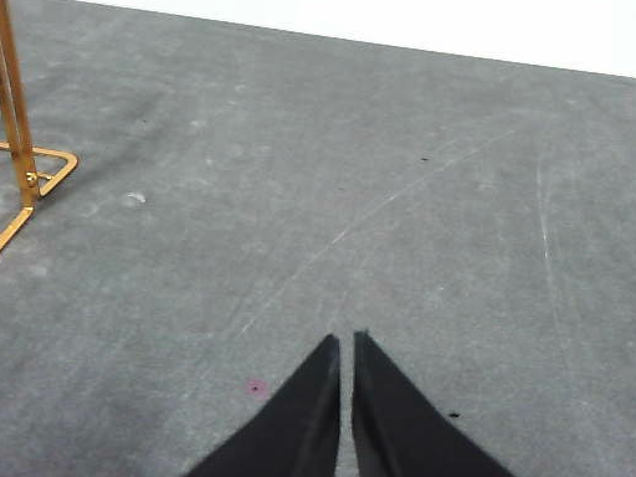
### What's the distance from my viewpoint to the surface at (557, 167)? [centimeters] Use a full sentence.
In this image, the depth of the surface at (557, 167) is roughly 45.2 centimeters.

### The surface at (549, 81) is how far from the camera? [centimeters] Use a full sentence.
The estimated depth of the surface at (549, 81) from the camera is 62.5 centimeters.

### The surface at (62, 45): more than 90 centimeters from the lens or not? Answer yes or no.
No

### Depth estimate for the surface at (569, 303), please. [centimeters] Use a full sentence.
The camera sees the surface at (569, 303) at a depth of 31.8 centimeters.

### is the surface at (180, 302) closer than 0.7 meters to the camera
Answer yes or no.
Yes

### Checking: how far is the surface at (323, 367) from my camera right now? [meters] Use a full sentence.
From the lens, the surface at (323, 367) is about 0.105 meters away.

